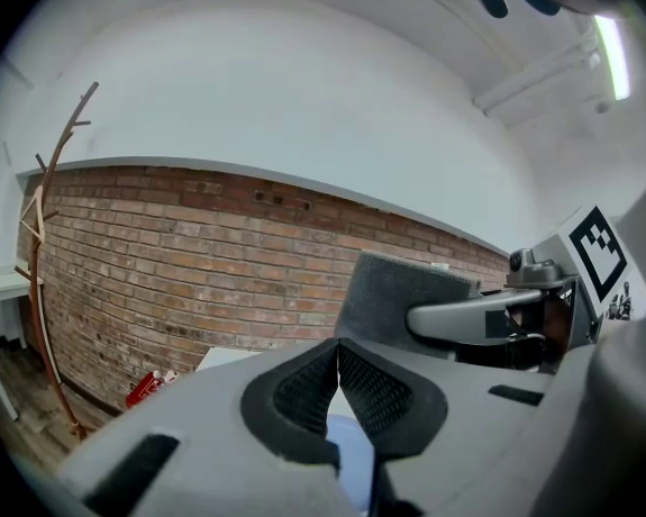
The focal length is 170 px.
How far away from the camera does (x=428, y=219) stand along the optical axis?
27.79 inches

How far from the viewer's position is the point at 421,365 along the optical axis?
0.215ft

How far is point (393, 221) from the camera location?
79.3cm

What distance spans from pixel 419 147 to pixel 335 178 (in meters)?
0.489

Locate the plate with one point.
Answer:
(352, 452)

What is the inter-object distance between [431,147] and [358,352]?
39.21 inches

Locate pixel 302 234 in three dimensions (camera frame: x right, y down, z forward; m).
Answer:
(-0.083, -0.099, 0.688)

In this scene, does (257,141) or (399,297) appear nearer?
(399,297)

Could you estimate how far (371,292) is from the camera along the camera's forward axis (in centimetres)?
14.8

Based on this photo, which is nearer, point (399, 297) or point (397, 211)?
point (399, 297)

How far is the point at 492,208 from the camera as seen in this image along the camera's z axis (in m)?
0.824

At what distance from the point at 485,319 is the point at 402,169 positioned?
0.734m

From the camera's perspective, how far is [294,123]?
20.51 inches

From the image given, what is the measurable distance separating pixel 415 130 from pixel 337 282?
0.830m

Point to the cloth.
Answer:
(408,295)

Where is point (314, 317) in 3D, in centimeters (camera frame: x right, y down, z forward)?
(-4.0, 25.2, 70.3)

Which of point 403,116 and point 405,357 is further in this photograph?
point 403,116

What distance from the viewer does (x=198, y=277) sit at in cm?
59.1

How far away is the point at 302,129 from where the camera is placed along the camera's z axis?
1.737 feet
